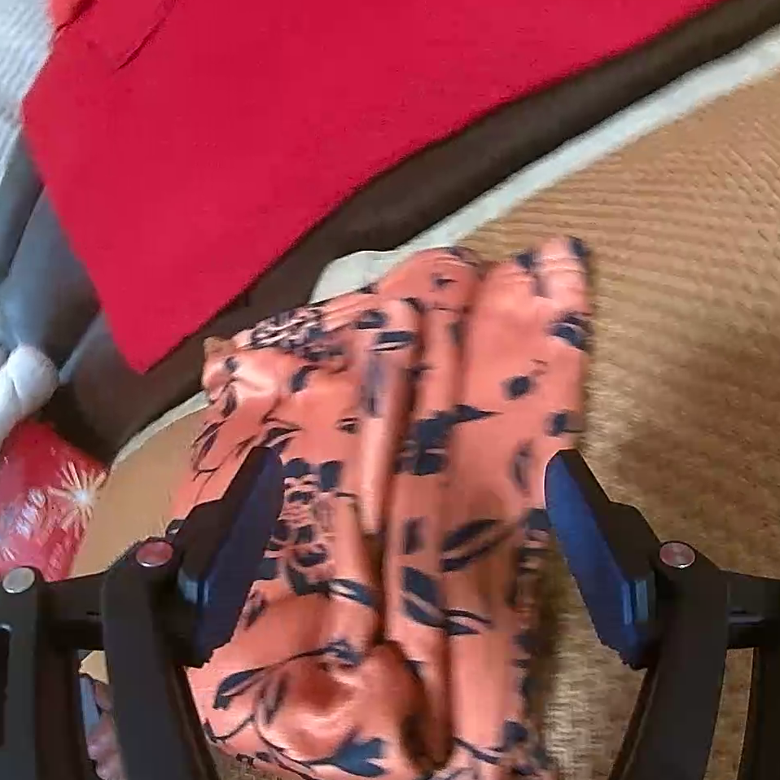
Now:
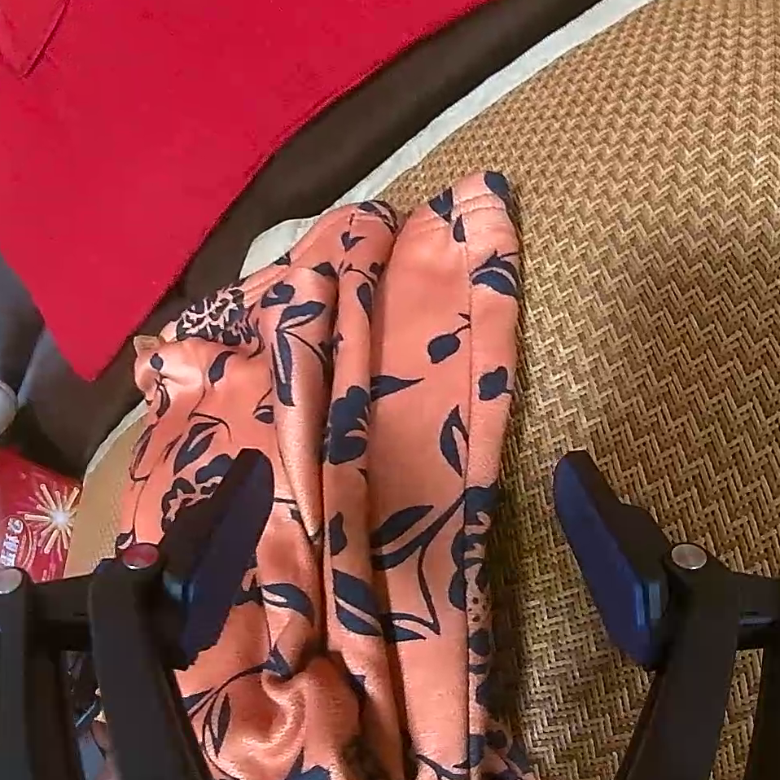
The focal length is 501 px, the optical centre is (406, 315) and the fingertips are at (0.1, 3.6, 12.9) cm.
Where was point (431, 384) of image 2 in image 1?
[506, 417]
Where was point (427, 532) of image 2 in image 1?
[491, 543]
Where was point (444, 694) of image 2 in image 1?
[489, 684]
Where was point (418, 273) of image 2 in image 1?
[500, 320]
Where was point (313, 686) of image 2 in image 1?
[377, 667]
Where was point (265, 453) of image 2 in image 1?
[344, 460]
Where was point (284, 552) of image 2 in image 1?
[357, 549]
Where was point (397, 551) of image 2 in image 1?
[464, 556]
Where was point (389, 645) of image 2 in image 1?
[447, 637]
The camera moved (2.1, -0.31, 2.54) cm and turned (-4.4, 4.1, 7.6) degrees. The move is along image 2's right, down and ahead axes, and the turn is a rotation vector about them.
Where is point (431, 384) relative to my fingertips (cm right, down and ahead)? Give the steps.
Same point in image 1: (506, 417)
Lens distortion: small
With the camera's turn undone = (506, 417) rotated by (4.4, -4.1, -7.6) degrees = (478, 365)
Parallax in x = 478 - 431 = 47 px
Pixels from centre = 478 - 406 = 72 px
Depth = (focal length * move right - pixels from centre * move ahead) / parallax = (501 * 2.1 - 72 * 2.54) / 47 = (1052.1 - 182.88) / 47 = 869.22 / 47 = 18.5 cm
Right of the camera = (x - centre x) * depth / focal length = (431 - 406) * 18.5 / 501 = 0.9 cm
Down from the camera = (y - centre y) * depth / focal length = (384 - 315) * 18.5 / 501 = 2.5 cm
From the fingertips = (right, down, depth) - fingertips = (0.9, 2.5, 18.5) - (0.1, 3.6, 12.9) = (0.8, -1.1, 5.6) cm
Between the fingers? no
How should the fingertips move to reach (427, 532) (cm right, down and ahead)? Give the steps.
Same point in image 1: (491, 543)
Lens distortion: too large to triangulate
Depth by eye: about 14.2 cm
Right of the camera: about 0.6 cm
Down from the camera: about 6.6 cm
From the fingertips = (right, down, depth) - fingertips = (0.6, 6.6, 14.2) - (0.1, 3.6, 12.9) = (0.5, 3.0, 1.3) cm
Between the fingers? no
